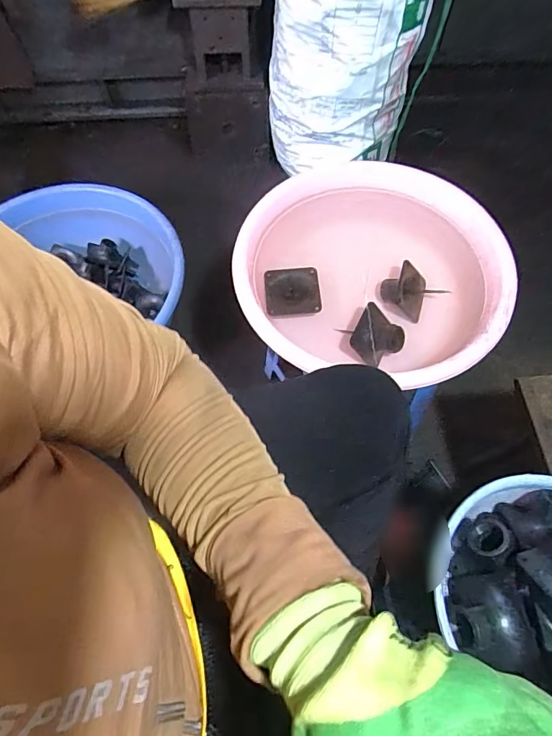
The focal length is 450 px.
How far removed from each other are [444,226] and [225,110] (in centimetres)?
117.5

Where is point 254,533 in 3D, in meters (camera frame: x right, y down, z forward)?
(-0.011, 0.083, 0.224)

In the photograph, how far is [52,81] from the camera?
166.5cm

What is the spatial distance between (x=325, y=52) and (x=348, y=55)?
0.197ft

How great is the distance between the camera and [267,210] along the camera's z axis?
0.79m

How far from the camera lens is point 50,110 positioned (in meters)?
1.73

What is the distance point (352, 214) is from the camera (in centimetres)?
83.2

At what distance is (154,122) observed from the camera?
5.794 feet

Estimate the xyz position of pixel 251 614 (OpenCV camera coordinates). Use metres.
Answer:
(-0.011, 0.111, 0.200)

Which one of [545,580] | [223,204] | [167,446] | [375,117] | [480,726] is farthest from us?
[223,204]

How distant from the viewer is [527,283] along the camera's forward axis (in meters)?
1.56

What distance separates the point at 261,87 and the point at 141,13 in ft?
1.53

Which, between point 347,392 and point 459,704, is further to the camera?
point 347,392

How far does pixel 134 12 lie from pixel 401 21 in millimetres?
908

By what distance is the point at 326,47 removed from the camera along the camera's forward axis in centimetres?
113.9

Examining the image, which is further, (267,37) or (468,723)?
(267,37)

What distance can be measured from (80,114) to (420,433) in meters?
1.71

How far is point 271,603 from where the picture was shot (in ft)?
0.65

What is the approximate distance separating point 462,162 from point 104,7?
1323 millimetres

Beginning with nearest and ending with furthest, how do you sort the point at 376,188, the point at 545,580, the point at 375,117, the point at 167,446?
the point at 167,446
the point at 545,580
the point at 376,188
the point at 375,117

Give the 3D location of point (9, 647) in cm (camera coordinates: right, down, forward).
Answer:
(-8.3, 8.7, 13.8)

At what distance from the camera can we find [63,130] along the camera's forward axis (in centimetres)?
180.0

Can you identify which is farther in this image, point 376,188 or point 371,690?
point 376,188
